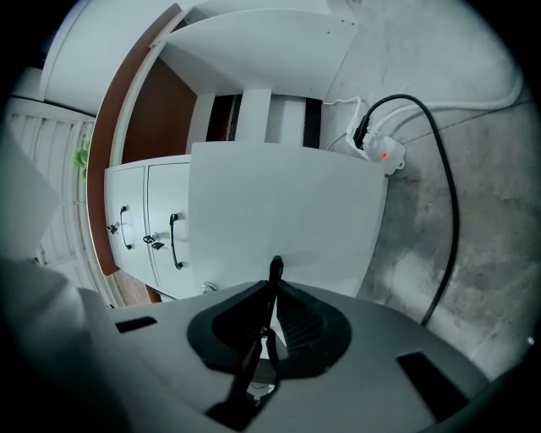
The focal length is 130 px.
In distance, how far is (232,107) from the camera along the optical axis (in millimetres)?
633

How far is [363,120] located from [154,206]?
42.2 cm

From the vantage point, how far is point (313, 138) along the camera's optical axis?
61.9 cm

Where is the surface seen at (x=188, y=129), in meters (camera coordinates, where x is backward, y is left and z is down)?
(-0.548, 0.467, -0.494)

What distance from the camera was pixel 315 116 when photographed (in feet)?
1.939

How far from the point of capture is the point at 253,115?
0.524 metres

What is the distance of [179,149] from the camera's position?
534 millimetres

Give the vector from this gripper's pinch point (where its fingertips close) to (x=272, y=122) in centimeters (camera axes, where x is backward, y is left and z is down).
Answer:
(-50.8, -1.0, -59.3)

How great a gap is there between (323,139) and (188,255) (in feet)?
2.412

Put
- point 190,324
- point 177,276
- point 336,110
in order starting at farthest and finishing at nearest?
1. point 336,110
2. point 177,276
3. point 190,324

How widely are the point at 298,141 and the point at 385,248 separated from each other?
2.177ft

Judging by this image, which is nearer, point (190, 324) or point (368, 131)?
point (190, 324)

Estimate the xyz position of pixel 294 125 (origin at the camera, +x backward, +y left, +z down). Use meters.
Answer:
(-0.614, -0.125, -0.519)

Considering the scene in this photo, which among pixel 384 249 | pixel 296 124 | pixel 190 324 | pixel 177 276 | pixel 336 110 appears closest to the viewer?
pixel 190 324

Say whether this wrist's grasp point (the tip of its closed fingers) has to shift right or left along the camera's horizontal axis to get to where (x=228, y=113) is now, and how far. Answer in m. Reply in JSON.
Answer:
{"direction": "left", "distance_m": 0.264}

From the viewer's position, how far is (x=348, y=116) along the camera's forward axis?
302mm

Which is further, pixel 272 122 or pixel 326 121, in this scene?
pixel 272 122

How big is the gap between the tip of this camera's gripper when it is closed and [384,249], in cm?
20.4

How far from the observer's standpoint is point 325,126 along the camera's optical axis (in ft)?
1.756

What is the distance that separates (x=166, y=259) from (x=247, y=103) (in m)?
0.737

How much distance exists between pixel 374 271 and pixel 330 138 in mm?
546

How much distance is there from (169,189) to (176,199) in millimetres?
25

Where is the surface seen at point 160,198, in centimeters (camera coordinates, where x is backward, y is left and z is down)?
(-20.0, 21.7, -3.9)

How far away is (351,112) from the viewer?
281mm

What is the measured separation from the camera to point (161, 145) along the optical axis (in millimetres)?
417

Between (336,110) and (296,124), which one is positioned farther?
(296,124)

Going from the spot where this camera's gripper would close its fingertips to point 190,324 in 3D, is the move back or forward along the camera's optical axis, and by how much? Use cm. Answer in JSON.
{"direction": "back", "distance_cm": 6.7}
